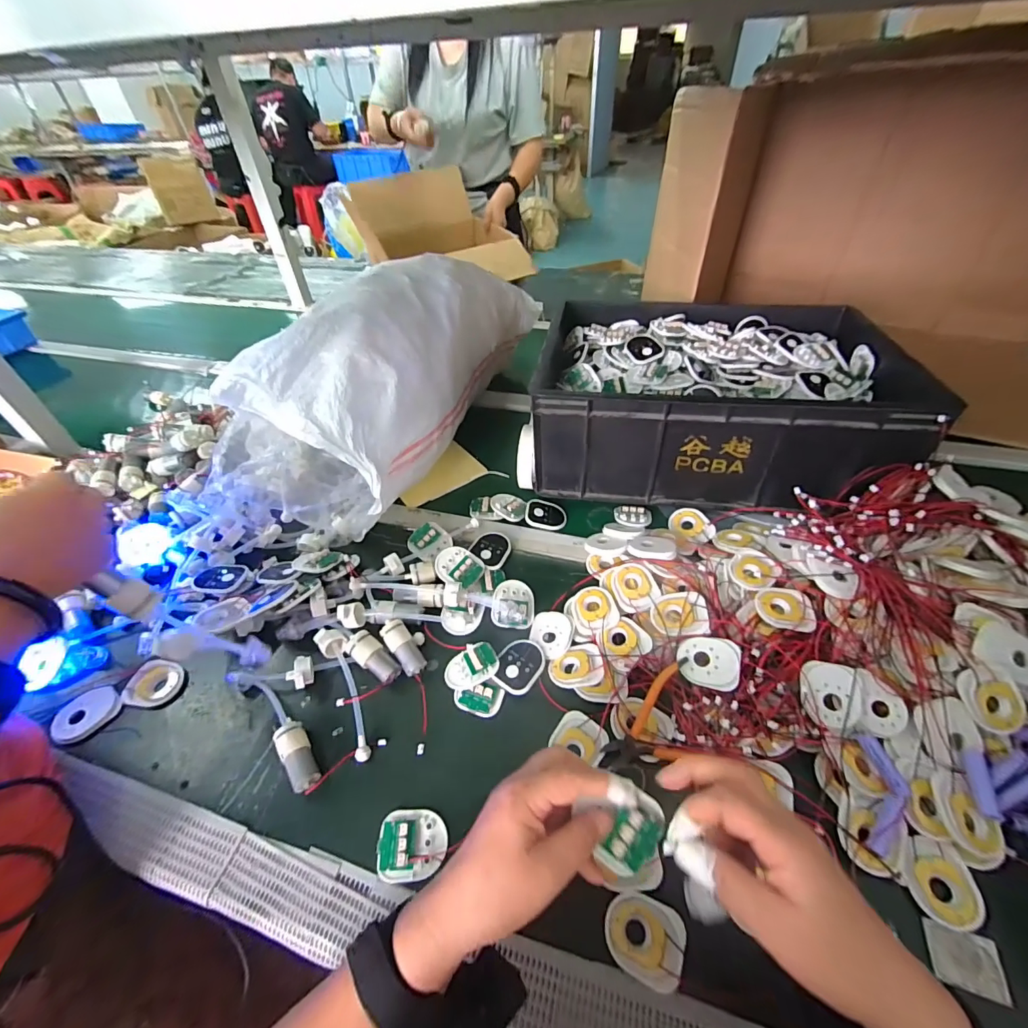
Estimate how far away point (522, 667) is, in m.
0.479
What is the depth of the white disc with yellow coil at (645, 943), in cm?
34.8
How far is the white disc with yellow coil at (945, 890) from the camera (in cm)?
35.9
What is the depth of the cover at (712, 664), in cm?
45.3
